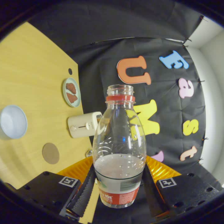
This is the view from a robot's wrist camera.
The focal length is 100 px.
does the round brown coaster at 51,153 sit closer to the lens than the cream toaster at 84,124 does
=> yes
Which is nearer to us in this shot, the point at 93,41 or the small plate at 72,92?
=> the small plate at 72,92
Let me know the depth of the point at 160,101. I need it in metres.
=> 0.882 m
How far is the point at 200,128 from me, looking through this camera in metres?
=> 0.917 m
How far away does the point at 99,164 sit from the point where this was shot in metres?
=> 0.092 m
